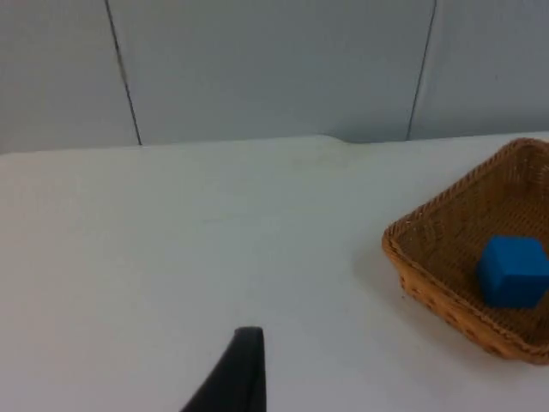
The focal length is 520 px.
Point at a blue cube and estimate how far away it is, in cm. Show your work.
Position in the image: (513, 269)
Edges: (512, 236), (512, 307)
Apparent size = 307 - 236 = 71 px
Actual size ~ 7.2 cm
Distance = focal length * actual size / apparent size = 520 * 7.2 / 71 = 52.7 cm
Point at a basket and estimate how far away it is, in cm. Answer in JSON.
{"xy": [430, 257], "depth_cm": 58.9}
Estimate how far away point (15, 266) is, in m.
0.59
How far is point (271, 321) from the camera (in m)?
0.54
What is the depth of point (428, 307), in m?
0.55
